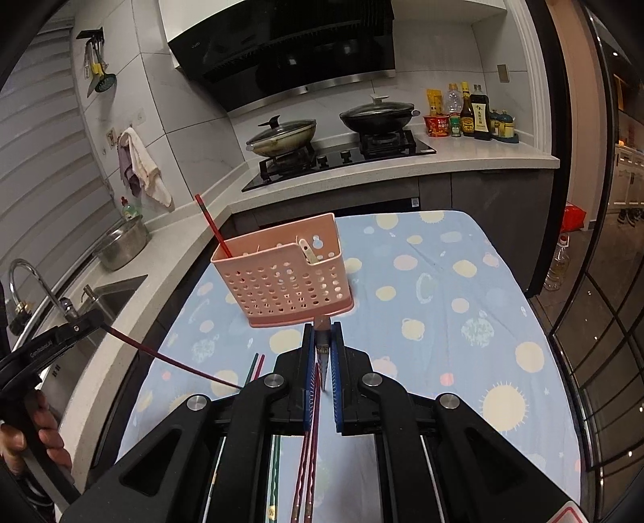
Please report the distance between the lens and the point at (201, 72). Estimated at 72.7 cm.
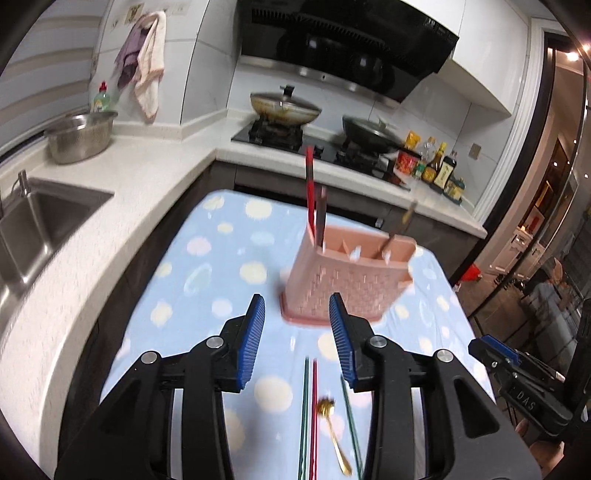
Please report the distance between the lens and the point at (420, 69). Estimated at 71.2 cm.
